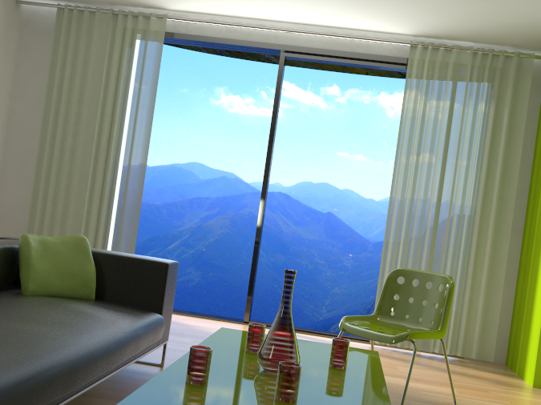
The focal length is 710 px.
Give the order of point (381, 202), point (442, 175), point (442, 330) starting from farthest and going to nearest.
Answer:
1. point (381, 202)
2. point (442, 175)
3. point (442, 330)

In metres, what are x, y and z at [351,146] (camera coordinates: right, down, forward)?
(1.40, -0.98, 12.35)

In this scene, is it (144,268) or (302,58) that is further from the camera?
(302,58)

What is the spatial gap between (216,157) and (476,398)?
28.0 feet

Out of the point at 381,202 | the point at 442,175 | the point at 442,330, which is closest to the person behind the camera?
the point at 442,330

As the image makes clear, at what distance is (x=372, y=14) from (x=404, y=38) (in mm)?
625

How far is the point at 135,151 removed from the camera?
623 cm

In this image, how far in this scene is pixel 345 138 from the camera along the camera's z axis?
40.6 ft

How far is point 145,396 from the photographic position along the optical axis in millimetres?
2122

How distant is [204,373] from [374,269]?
10.0 m

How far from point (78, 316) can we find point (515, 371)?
12.3ft

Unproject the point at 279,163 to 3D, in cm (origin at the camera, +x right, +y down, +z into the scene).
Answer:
(15, -68, 1243)

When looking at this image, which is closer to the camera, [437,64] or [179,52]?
[437,64]

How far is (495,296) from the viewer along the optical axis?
5846mm

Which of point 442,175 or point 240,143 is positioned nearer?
point 442,175

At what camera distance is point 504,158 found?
5871 millimetres

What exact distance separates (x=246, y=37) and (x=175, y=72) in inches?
242

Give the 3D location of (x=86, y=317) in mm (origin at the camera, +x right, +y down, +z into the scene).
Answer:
(-839, 526, 3239)

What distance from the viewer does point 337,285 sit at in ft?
40.3

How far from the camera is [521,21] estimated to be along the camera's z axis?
5251 millimetres

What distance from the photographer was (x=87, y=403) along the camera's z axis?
10.4 feet

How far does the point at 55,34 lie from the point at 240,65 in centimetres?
630

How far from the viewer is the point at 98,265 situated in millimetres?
3960
